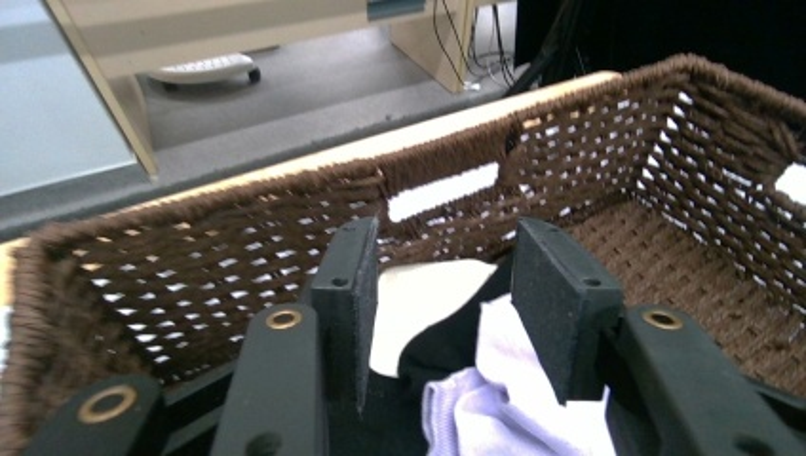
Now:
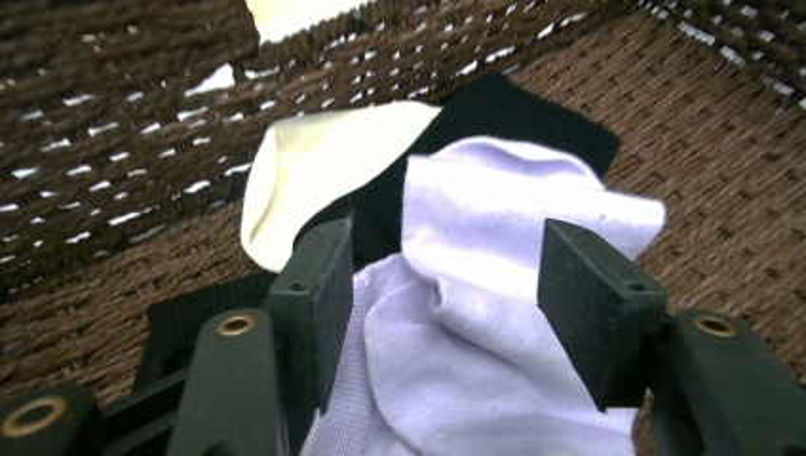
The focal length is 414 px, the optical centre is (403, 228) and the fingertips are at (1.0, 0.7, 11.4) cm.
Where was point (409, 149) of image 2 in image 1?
[473, 294]
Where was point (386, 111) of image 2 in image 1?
[455, 265]
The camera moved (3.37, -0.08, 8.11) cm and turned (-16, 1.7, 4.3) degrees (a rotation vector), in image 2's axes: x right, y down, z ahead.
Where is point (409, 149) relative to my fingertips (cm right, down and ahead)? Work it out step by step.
Match in image 1: (473, 294)
Lens distortion: small
Corrected for the turn = (473, 294) rotated by (16, -1.7, -4.3) degrees = (461, 173)
Parallax in x = 461 − 409 = 52 px
Pixels from centre = 461 − 403 = 58 px
Depth = (focal length × move right − pixels from centre × move ahead) ÷ parallax = (414 × 3.37 − 58 × 8.11) ÷ 52 = (1395.18 − 470.38) ÷ 52 = 924.8 ÷ 52 = 17.8 cm
Right of the camera = (x − centre x) × depth ÷ focal length = (409 − 403) × 17.8 ÷ 414 = 0.3 cm
Down from the camera = (y − centre y) × depth ÷ focal length = (149 − 228) × 17.8 ÷ 414 = -3.4 cm
From the fingertips = (right, down, depth) − fingertips = (0.3, -3.4, 17.8) − (1.0, 0.7, 11.4) = (-0.7, -4.1, 6.4) cm
Between the fingers? no
